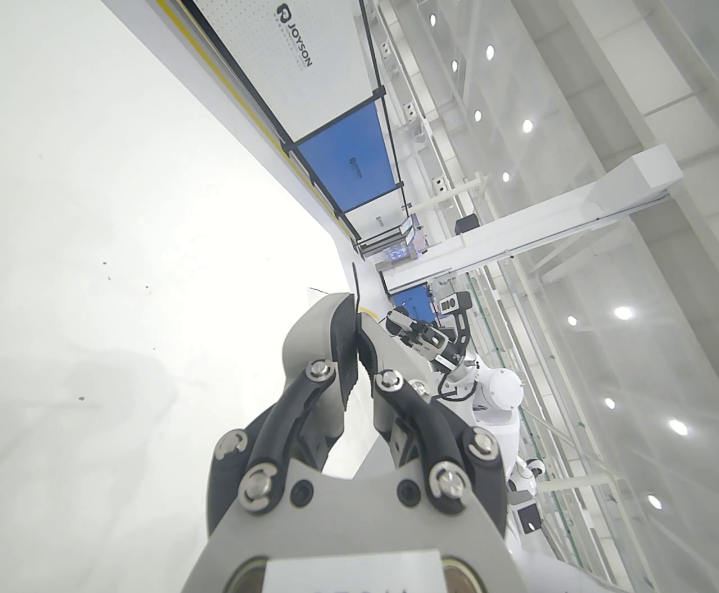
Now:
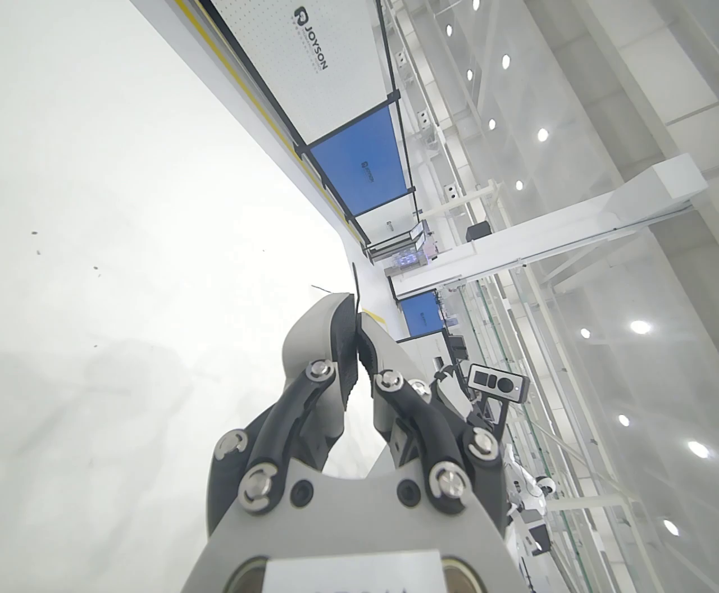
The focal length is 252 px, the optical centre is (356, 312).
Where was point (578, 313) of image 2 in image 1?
[565, 302]
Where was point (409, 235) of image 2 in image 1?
[399, 229]
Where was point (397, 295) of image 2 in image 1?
[389, 290]
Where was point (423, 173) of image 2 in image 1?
[411, 167]
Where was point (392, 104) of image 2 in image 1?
[378, 100]
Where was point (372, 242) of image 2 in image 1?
[362, 238]
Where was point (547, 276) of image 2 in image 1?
[534, 266]
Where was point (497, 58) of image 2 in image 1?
[481, 48]
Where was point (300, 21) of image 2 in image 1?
[283, 18]
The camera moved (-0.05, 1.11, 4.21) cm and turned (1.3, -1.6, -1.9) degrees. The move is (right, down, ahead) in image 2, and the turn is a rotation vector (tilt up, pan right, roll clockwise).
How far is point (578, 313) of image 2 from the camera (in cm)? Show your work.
Same point in image 1: (565, 302)
Lens distortion: small
Without the rotation = (565, 302) rotated by (-1.3, 1.6, 1.9) degrees = (577, 315)
Parallax in y = 315 - 313 = 2 px, too small to triangulate
Depth by eye ~ 437.6 cm
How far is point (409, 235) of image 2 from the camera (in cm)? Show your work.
Same point in image 1: (399, 229)
Lens distortion: small
Without the rotation = (399, 229) rotated by (-1.3, 1.6, 1.9) degrees = (409, 236)
Parallax in y = 236 - 235 = 1 px, too small to triangulate
Depth by eye ~ 373.8 cm
